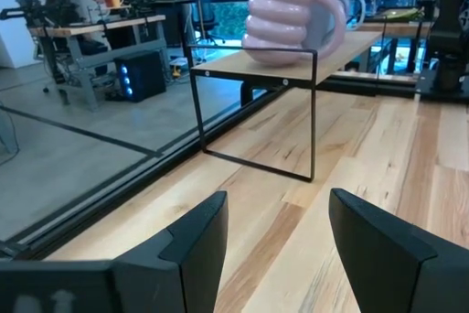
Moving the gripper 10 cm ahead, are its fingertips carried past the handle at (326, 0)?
no
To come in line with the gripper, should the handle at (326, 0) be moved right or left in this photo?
left
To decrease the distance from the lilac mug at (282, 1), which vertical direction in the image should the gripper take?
up
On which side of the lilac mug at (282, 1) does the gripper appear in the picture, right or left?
left
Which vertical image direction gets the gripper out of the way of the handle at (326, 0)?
down
